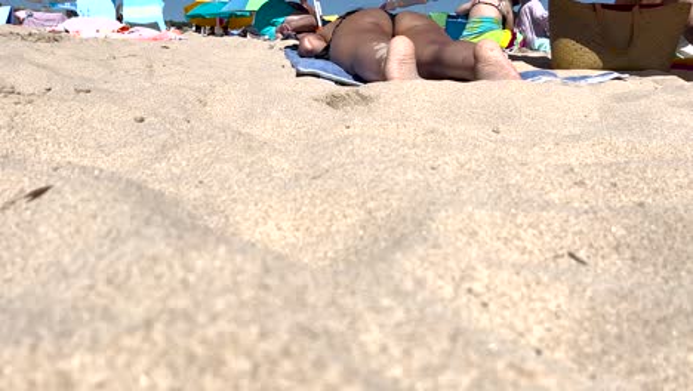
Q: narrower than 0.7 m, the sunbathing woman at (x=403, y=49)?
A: Yep.
